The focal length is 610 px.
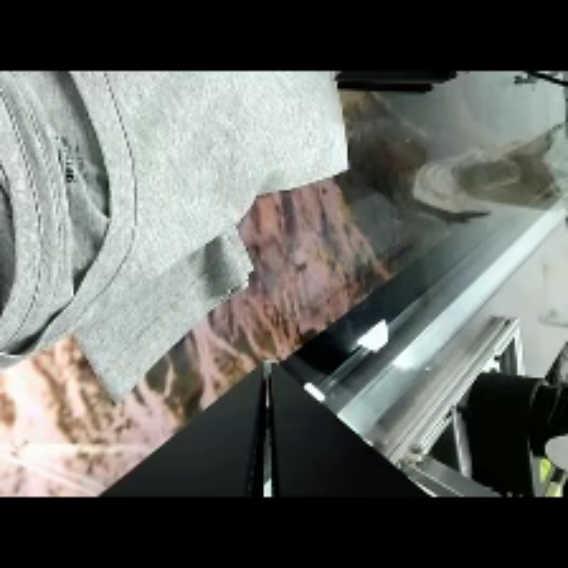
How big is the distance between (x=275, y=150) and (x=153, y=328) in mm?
159

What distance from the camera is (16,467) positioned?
0.32 meters

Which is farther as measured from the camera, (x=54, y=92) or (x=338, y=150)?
(x=338, y=150)

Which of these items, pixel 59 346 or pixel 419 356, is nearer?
pixel 59 346

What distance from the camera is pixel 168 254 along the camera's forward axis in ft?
1.23

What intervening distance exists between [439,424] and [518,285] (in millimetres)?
348

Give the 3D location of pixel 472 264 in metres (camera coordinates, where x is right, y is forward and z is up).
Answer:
(0.270, 0.789, 0.037)

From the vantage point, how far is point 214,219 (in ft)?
1.32

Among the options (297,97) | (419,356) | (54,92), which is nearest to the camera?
(54,92)

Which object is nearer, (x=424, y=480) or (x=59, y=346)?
(x=59, y=346)

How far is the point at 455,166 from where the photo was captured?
2.382 ft

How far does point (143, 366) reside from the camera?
38.6cm

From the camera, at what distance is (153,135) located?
0.36m

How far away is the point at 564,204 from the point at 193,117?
34.92 inches

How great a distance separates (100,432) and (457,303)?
0.50 meters

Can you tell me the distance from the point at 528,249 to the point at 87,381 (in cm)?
77.9

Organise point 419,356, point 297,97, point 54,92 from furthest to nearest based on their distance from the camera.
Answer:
point 419,356 > point 297,97 > point 54,92

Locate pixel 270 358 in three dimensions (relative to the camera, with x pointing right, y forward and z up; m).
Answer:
(0.004, 0.487, -0.052)

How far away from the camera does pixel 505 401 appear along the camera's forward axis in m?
0.69

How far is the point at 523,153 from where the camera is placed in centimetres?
90.3

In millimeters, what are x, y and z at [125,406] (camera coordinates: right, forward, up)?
(-86, 378, -71)

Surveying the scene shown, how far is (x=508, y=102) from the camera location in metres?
0.84

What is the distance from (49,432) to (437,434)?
18.06 inches
